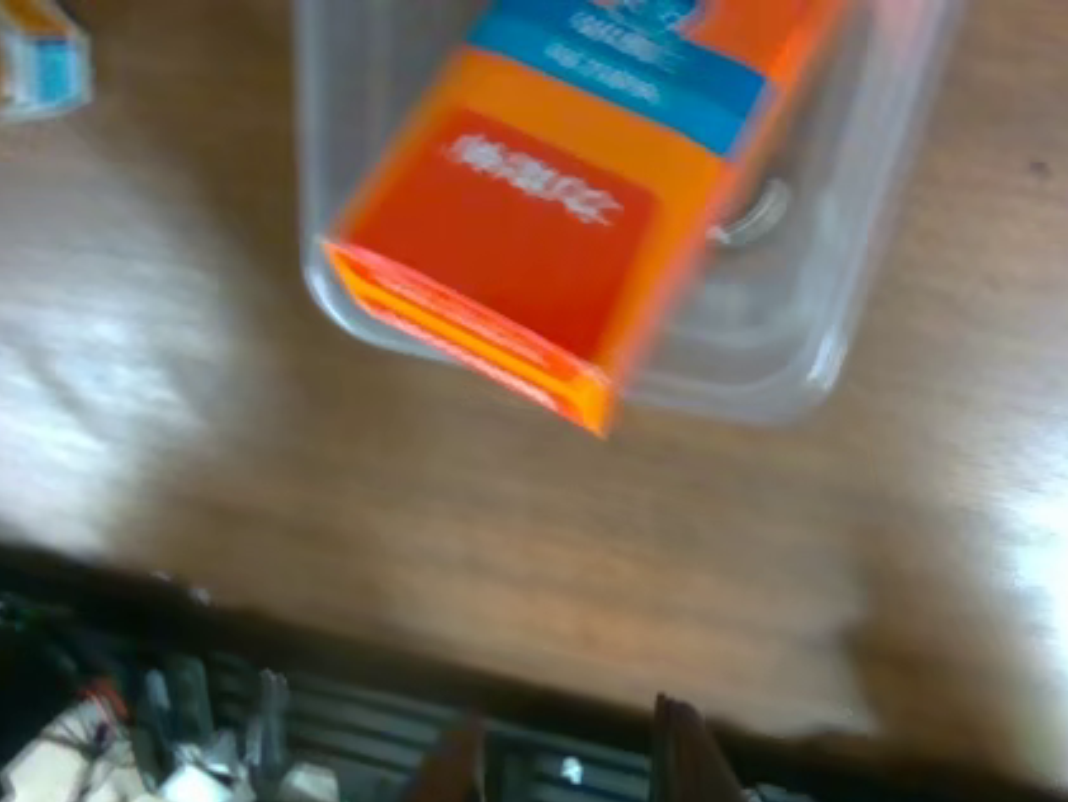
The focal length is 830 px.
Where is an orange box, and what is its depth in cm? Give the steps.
Location: (518, 242)
Opposite edges: (451, 66), (713, 220)
Apparent span = sqrt((713 - 451)**2 + (220 - 66)**2) = 304 px
Physical span ~ 6.5 cm
Depth = focal length * physical span / apparent span = 830 * 6.5 / 304 = 17.7 cm
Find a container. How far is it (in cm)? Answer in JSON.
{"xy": [742, 366], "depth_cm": 27.0}
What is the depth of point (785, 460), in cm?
31.0
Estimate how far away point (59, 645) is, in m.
0.41
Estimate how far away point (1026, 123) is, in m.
0.24
